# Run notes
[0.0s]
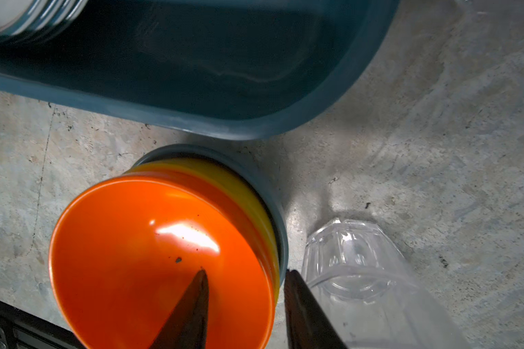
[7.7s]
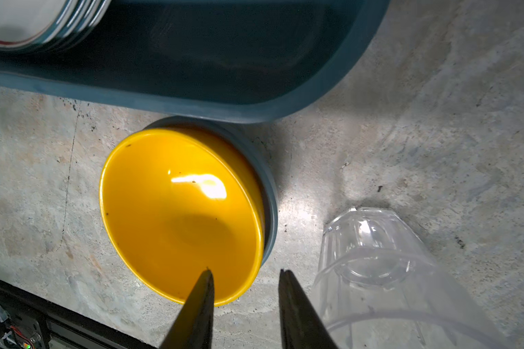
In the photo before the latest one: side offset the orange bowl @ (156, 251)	left: 53 mm
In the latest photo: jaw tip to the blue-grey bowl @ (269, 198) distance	52 mm
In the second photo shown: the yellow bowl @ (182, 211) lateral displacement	left: 45 mm
